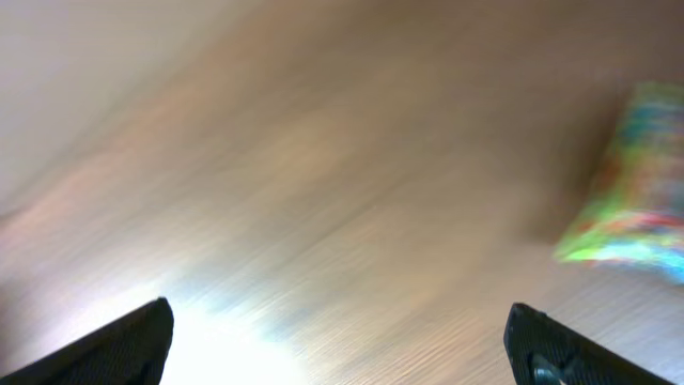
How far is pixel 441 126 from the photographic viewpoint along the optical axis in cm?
29.7

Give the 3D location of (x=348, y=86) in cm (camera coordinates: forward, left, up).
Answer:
(31.9, -0.9, 9.7)

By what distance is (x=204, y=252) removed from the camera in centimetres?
31.9

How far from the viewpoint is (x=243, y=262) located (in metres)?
0.310

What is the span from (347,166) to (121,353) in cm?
24.6

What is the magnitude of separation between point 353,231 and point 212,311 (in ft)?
0.477

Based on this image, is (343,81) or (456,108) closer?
(456,108)

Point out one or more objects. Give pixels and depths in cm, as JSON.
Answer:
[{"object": "colourful green packet", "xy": [631, 203], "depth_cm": 23.8}]

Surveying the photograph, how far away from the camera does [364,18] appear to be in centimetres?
32.7

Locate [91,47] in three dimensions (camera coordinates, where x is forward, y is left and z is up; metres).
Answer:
(0.334, 0.241, 0.140)

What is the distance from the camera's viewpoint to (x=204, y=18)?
0.350m

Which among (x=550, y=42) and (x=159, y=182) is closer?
(x=550, y=42)

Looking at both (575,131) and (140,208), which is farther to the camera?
(140,208)

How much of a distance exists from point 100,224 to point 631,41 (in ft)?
1.655

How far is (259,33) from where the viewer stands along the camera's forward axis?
34.6 centimetres

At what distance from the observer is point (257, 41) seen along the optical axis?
34.5 centimetres

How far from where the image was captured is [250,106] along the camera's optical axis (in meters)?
0.334

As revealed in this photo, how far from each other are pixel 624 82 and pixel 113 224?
0.472m
